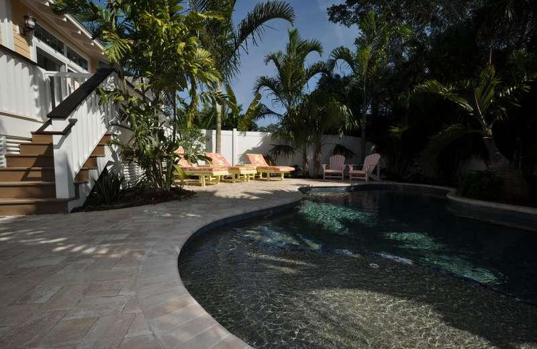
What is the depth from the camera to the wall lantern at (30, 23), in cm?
573.0
